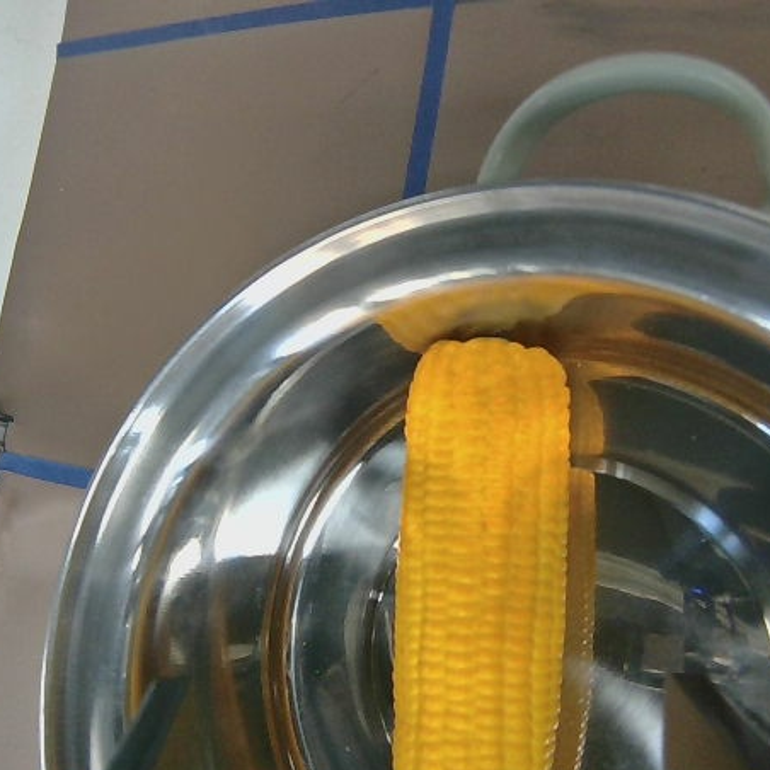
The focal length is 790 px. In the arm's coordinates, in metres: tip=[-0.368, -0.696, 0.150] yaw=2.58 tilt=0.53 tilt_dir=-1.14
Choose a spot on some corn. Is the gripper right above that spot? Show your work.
Corn: at (481, 580)
Spot straight below the gripper: (491, 664)
Error right in the image ~ -0.002 m
Error up in the image ~ 0.021 m
Image right, in the arm's axes = (cos(yaw), sin(yaw)) = (cos(2.58), sin(2.58)) = (-0.846, 0.533)
Image up, in the arm's axes = (-sin(yaw), cos(yaw)) = (-0.533, -0.846)
Move = error right * image right + error up * image up = -0.002 * (-0.846, 0.533) + 0.021 * (-0.533, -0.846) = (-0.010, -0.019) m
New position = tip + move = (-0.368, -0.696) + (-0.010, -0.019) = (-0.378, -0.715) m
Distance to move = sqrt((-0.010)**2 + (-0.019)**2) = 0.021 m
Lined up (within 0.02 m)? 0.021 >= 0.02, so no
